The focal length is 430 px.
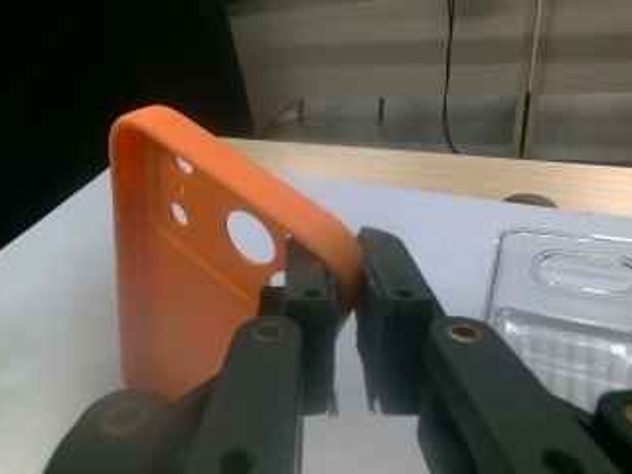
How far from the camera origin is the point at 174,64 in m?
1.420

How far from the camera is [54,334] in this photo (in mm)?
380

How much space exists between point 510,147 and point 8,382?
5.376ft

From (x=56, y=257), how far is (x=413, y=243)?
0.389m

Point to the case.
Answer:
(180,267)

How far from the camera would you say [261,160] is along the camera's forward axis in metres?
0.584

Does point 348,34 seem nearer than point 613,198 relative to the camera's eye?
No

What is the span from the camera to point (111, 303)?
15.57 inches

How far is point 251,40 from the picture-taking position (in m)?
1.629

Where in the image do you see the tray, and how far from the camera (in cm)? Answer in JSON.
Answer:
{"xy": [595, 297], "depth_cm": 27.3}

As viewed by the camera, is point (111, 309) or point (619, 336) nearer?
point (619, 336)

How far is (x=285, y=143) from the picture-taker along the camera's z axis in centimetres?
60.3

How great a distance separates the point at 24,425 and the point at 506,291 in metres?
0.363

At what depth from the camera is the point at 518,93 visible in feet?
4.574

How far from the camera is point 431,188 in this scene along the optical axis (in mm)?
462

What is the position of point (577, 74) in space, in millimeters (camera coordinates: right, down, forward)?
(778, -485, 1294)

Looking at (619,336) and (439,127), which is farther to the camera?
(439,127)

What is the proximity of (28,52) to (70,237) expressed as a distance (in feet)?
2.941

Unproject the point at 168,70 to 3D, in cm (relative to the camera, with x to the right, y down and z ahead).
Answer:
(-50.4, -57.1, 144.6)
